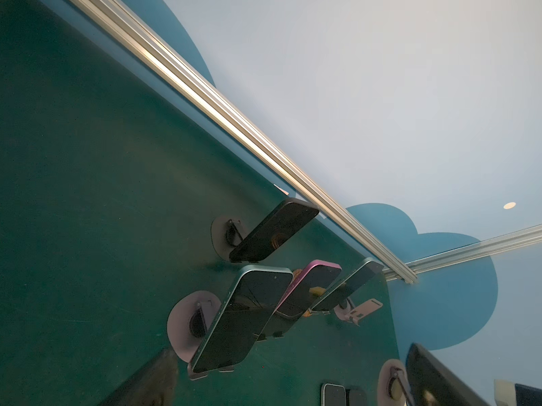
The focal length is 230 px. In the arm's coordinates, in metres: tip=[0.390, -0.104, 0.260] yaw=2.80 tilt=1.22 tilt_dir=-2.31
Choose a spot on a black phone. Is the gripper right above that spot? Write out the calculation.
Black phone: pixel (295, 212)
Where the gripper would land: (117, 377)
Error right in the picture ≈ 0.102 m
Error up in the picture ≈ 0.169 m
Picture right, in the arm's axes = (cos(yaw), sin(yaw)) = (cos(2.80), sin(2.80)) = (-0.942, 0.335)
Picture up, in the arm's axes = (-sin(yaw), cos(yaw)) = (-0.335, -0.942)
Move = error right · picture right + error up · picture up = 0.102 · (-0.942, 0.335) + 0.169 · (-0.335, -0.942) = (-0.153, -0.125) m
Target = tip + move = (0.390, -0.104) + (-0.153, -0.125) = (0.237, -0.229) m
Length of the move = √((-0.153)² + (-0.125)²) = 0.198 m
Lined up (within 0.02 m)? 0.198 ≥ 0.02, so no
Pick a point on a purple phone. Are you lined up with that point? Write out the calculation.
Purple phone: pixel (320, 272)
Where the gripper would land: (117, 377)
Error right in the picture ≈ 0.146 m
Error up in the picture ≈ 0.103 m
Picture right, in the arm's axes = (cos(yaw), sin(yaw)) = (cos(2.80), sin(2.80)) = (-0.942, 0.335)
Picture up, in the arm's axes = (-sin(yaw), cos(yaw)) = (-0.335, -0.942)
Move = error right · picture right + error up · picture up = 0.146 · (-0.942, 0.335) + 0.103 · (-0.335, -0.942) = (-0.172, -0.048) m
Target = tip + move = (0.390, -0.104) + (-0.172, -0.048) = (0.218, -0.152) m
Length of the move = √((-0.172)² + (-0.048)²) = 0.179 m
Lined up (within 0.02 m)? 0.179 ≥ 0.02, so no
